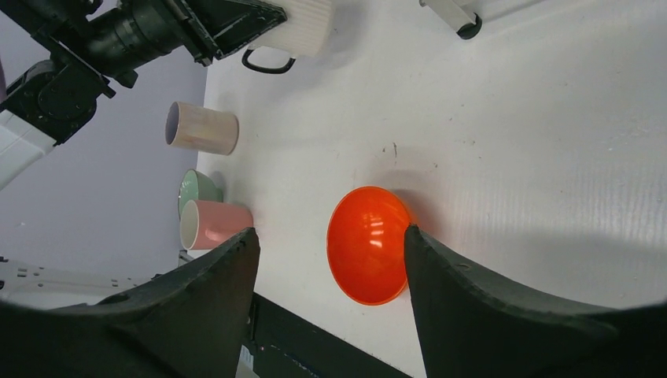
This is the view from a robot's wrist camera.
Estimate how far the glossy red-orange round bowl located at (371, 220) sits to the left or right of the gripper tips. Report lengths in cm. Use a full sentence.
In the left-right direction, the glossy red-orange round bowl located at (371, 220) is displaced from the claw by 4.0 centimetres to the right.
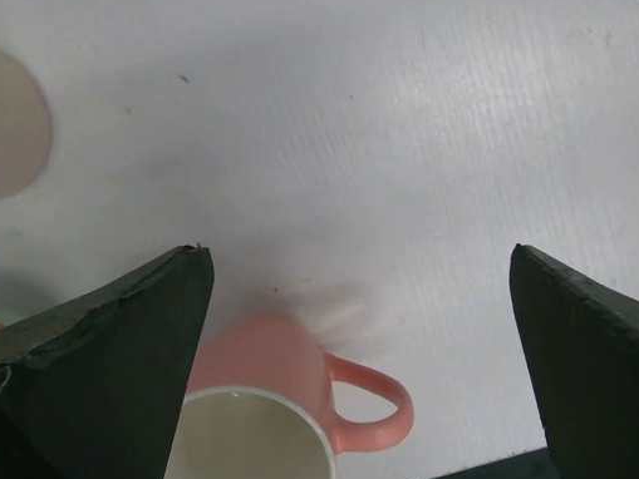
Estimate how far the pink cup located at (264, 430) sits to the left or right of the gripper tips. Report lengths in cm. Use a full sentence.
In the left-right direction, the pink cup located at (264, 430) is displaced from the claw by 4.2 centimetres to the left.
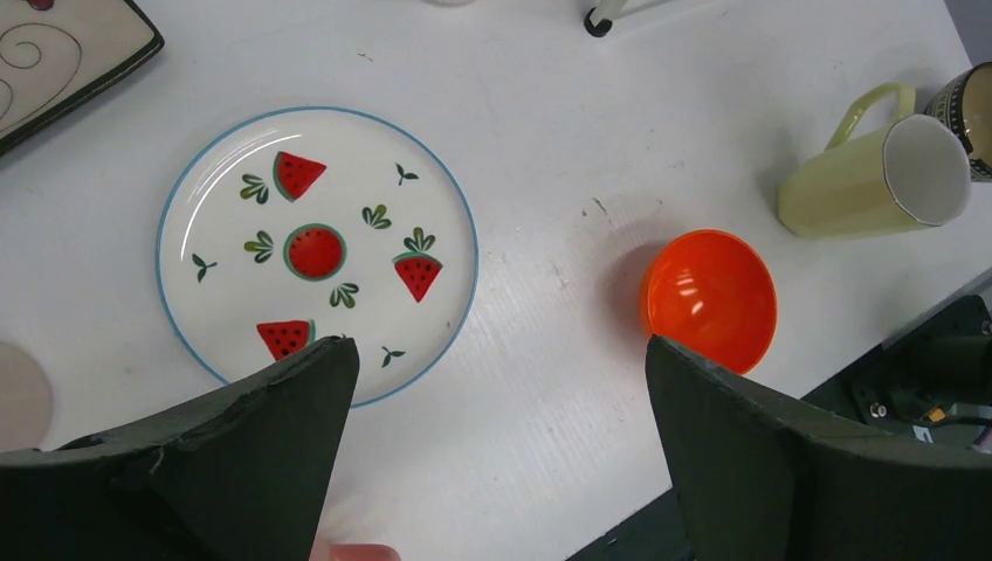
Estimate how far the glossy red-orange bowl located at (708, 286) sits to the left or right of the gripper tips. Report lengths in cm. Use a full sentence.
In the left-right direction, the glossy red-orange bowl located at (708, 286) is displaced from the claw by 16.5 centimetres to the right.
